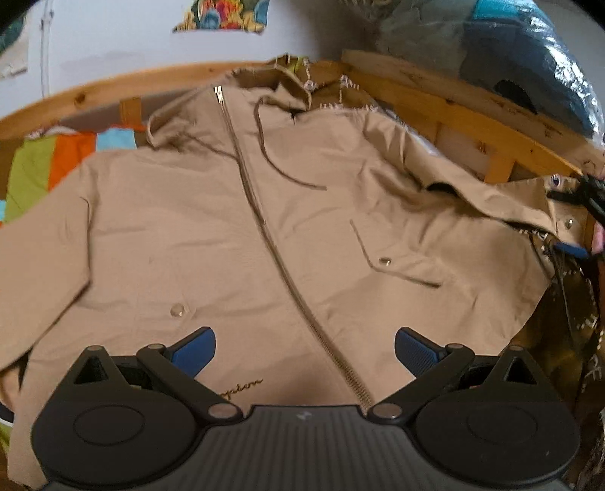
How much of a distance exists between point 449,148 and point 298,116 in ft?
1.08

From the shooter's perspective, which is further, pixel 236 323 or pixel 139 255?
pixel 139 255

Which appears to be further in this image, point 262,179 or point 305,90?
point 305,90

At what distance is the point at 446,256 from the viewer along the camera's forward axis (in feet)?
1.08

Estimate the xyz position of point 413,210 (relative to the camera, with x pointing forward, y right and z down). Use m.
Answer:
(0.373, 0.149, -0.072)

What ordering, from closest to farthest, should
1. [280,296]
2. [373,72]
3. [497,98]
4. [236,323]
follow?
[236,323]
[280,296]
[497,98]
[373,72]

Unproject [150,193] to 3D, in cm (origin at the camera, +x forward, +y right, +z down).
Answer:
(33.6, -21.6, -9.4)

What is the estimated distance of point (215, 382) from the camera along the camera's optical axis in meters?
0.20

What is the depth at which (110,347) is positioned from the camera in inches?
7.79

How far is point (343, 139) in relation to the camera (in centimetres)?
45.4

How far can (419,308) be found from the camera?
0.27 metres

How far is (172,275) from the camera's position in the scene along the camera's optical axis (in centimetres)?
28.2

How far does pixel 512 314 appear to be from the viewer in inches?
9.83

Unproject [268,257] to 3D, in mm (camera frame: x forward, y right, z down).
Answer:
(328, -45, -6)

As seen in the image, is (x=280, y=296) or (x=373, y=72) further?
(x=373, y=72)

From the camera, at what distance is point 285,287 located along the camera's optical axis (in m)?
0.30

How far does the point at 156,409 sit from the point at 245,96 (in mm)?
503

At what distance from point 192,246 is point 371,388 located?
9.96 inches

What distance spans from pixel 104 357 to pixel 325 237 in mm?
307

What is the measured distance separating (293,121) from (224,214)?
0.23 meters

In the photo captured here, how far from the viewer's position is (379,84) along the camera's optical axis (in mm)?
574

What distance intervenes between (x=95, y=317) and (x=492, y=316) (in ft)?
1.34

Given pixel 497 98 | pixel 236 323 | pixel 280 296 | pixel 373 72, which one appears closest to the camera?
pixel 236 323
